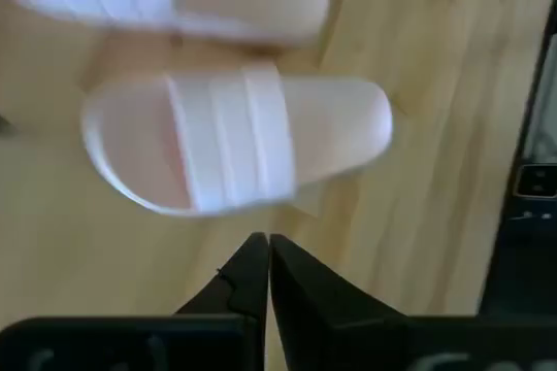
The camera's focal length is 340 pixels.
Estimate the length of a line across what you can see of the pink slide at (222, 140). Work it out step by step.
Real span ≈ 27.1 cm
Edge pixels: (89, 154), (391, 124)
Span in pixels = sqrt((391 - 89)^2 + (154 - 124)^2) = 303 px
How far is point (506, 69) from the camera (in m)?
0.451
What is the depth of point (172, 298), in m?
0.265
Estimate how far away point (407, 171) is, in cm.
37.3
